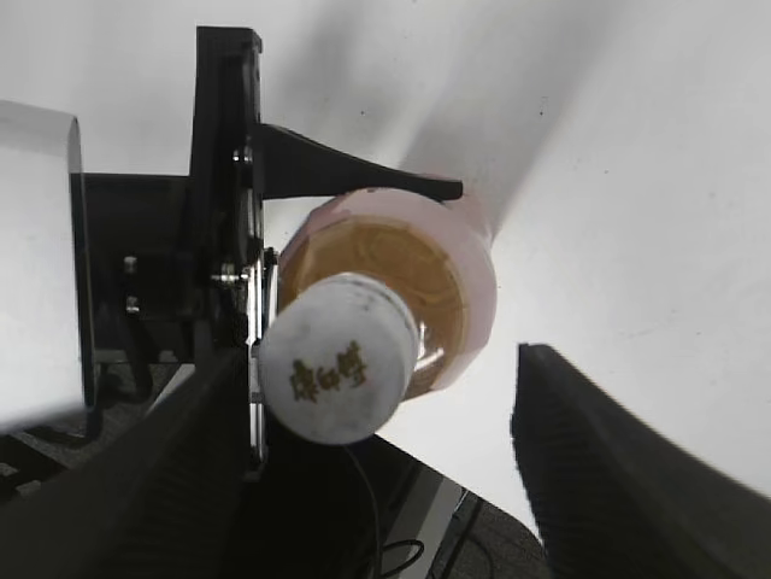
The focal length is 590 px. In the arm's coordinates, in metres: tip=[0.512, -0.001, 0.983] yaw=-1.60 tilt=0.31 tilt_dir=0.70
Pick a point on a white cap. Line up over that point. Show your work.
White cap: pixel (339, 352)
Where the gripper would land: (382, 391)
Error right in the picture ≈ -0.005 m
Error up in the picture ≈ 0.012 m
Picture right, in the arm's axes = (cos(yaw), sin(yaw)) = (cos(-1.60), sin(-1.60)) = (-0.029, -1.000)
Picture up, in the arm's axes = (-sin(yaw), cos(yaw)) = (1.000, -0.029)
Move = error right × picture right + error up × picture up = -0.005 × (-0.029, -1.000) + 0.012 × (1.000, -0.029) = (0.012, 0.005) m
New position = tip + move = (0.512, -0.001) + (0.012, 0.005) = (0.524, 0.004) m
Distance to move = √(0.012² + 0.005²) = 0.013 m
Lined up before moving (within 0.02 m)? 0.013 < 0.02, so yes
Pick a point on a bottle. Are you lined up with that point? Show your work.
Bottle: pixel (411, 265)
Where the gripper would land: (382, 391)
Error right in the picture ≈ 0.001 m
Error up in the picture ≈ 0.020 m
Picture right, in the arm's axes = (cos(yaw), sin(yaw)) = (cos(-1.60), sin(-1.60)) = (-0.029, -1.000)
Picture up, in the arm's axes = (-sin(yaw), cos(yaw)) = (1.000, -0.029)
Move = error right × picture right + error up × picture up = 0.001 × (-0.029, -1.000) + 0.020 × (1.000, -0.029) = (0.020, -0.002) m
New position = tip + move = (0.512, -0.001) + (0.020, -0.002) = (0.532, -0.003) m
Distance to move = √(0.020² + (-0.002)²) = 0.02010 m
Lined up (within 0.02 m)? 0.02010 ≥ 0.02, so no
